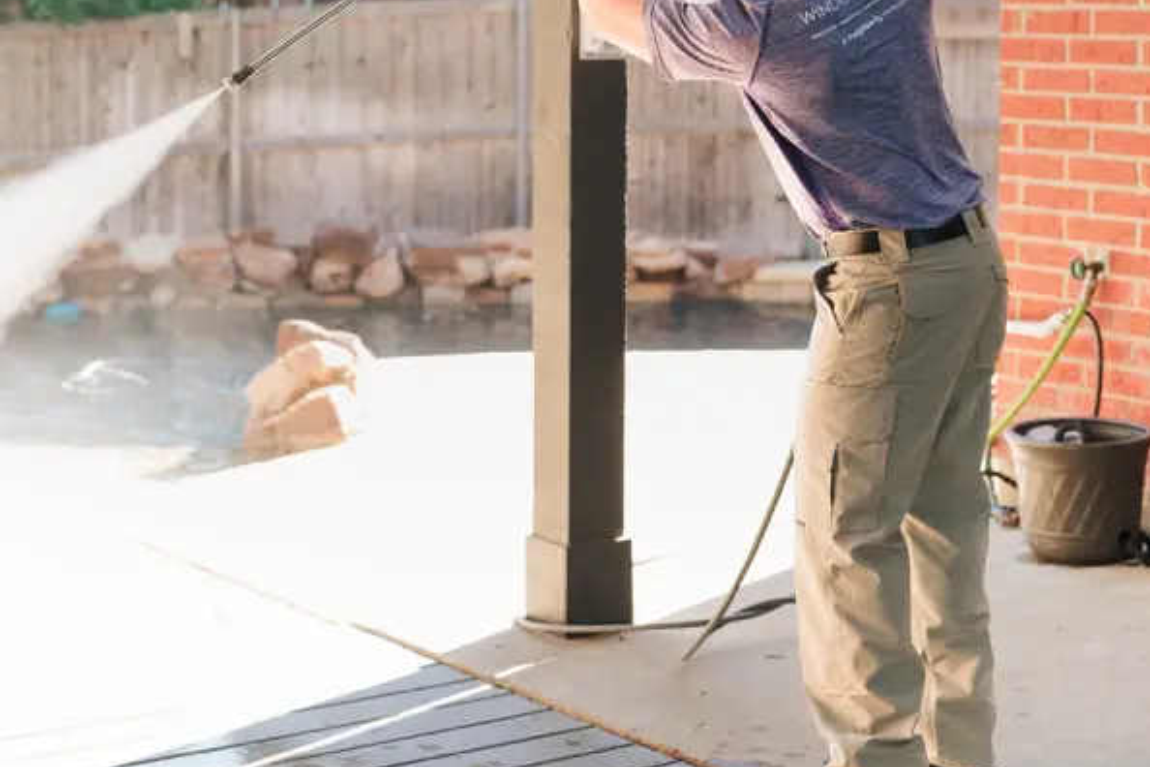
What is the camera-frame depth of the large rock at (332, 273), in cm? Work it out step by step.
Opposite edges: (308, 276), (356, 276)
Actual size across the view ≈ 36.2 cm
Size in pixels = 356 − 308 = 48 px
Focal length ≈ 2270 px
Distance = focal length × actual size ÷ size in pixels = 2270 × 36.2 ÷ 48 = 1712.0 cm
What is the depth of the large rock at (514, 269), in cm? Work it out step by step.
Opposite edges: (491, 271), (531, 271)
Actual size across the view ≈ 30.7 cm
Size in pixels = 531 − 491 = 40 px
Distance = focal length × actual size ÷ size in pixels = 2270 × 30.7 ÷ 40 = 1742.2 cm
